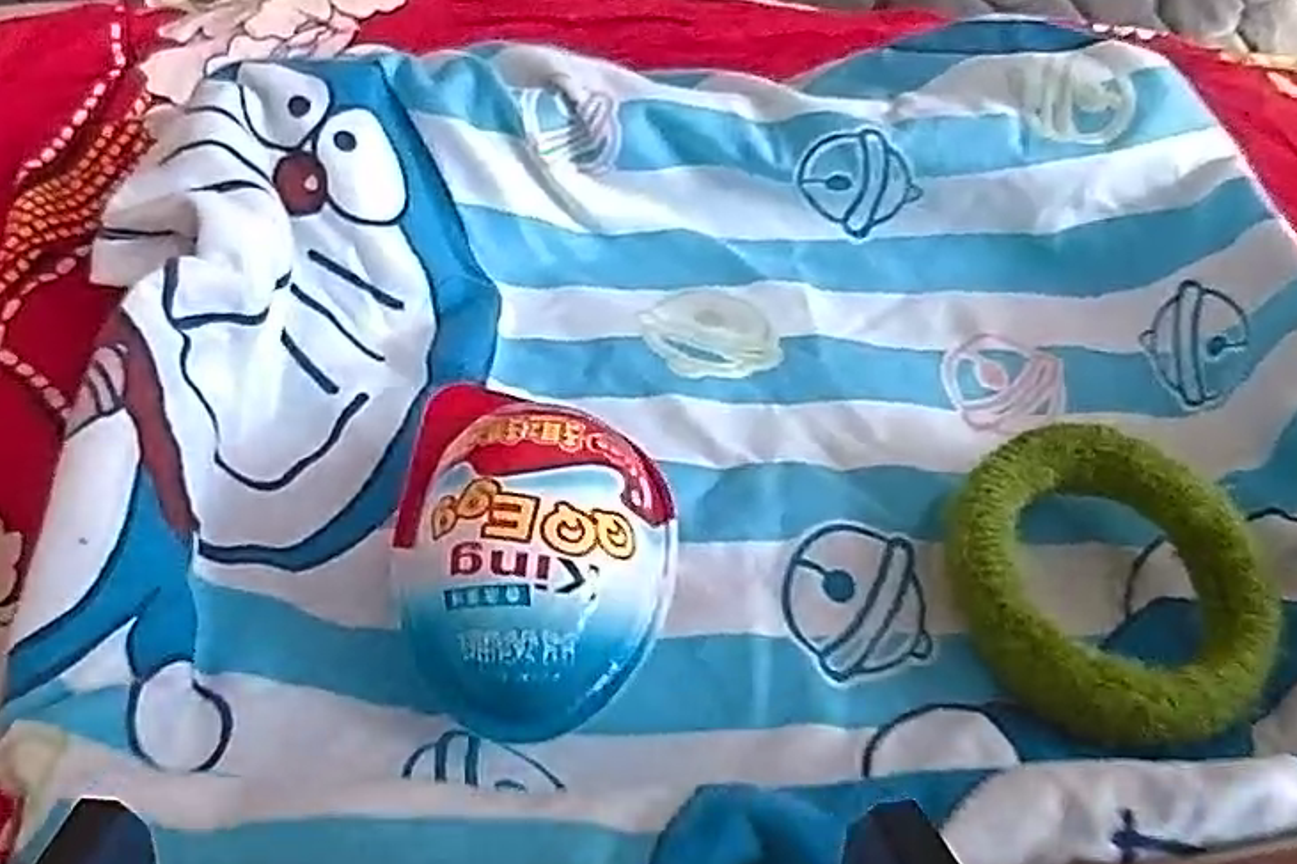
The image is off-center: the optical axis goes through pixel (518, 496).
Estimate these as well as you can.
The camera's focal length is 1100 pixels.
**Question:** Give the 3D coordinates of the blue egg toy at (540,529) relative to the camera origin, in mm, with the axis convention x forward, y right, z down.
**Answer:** (187, 5, 1)

